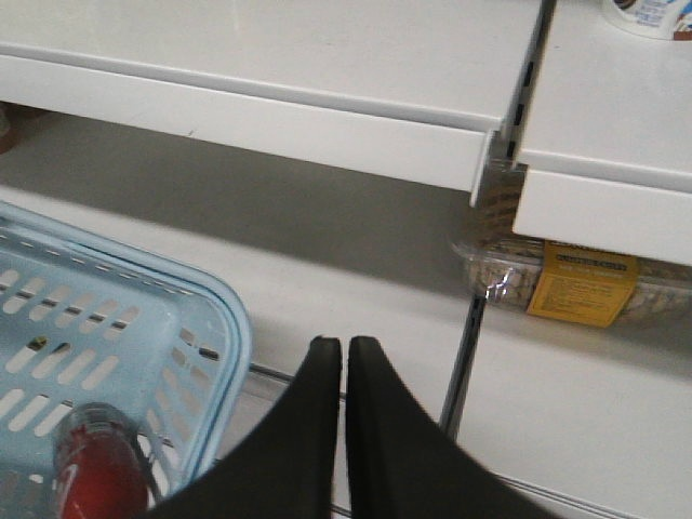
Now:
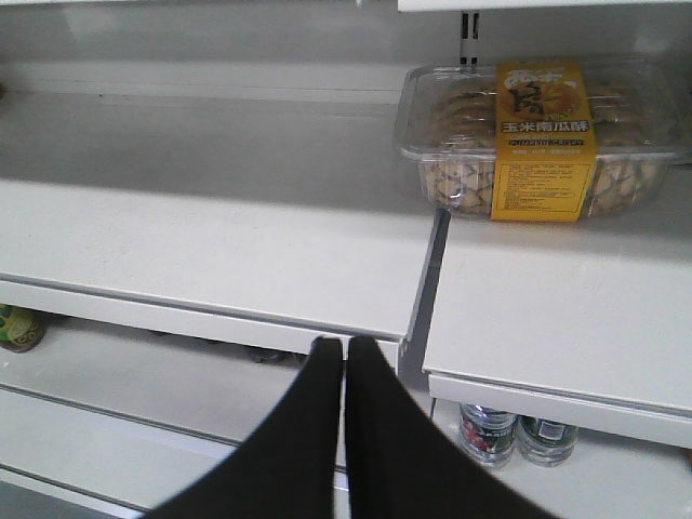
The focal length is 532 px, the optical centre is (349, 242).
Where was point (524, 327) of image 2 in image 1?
[551, 433]
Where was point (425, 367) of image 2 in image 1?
hidden
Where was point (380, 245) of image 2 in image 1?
[417, 324]
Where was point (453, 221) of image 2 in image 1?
[488, 307]
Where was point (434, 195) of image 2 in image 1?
[474, 282]
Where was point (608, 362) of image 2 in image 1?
[626, 480]
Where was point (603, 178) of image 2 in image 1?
[638, 297]
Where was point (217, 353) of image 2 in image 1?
hidden
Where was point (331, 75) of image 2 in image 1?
hidden
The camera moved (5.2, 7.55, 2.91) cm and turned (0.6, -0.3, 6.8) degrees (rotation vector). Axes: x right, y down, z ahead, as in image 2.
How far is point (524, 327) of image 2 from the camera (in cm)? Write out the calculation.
In image 1: (551, 433)
Lens distortion: small
Without the rotation = (551, 433) rotated by (-0.6, 0.3, -6.8) degrees = (577, 414)
Parallax in y = 414 - 327 = 87 px
Pixels from centre = 414 - 242 = 172 px
Depth = (focal length × move down - pixels from centre × move ahead) / parallax = (532 × 7.55 - 172 × 2.91) / 87 = (4016.6 - 500.52) / 87 = 3516.08 / 87 = 40.4 cm
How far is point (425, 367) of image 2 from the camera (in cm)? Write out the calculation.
In image 1: hidden, so can't triangulate
Depth by eye ≈ 39.7 cm
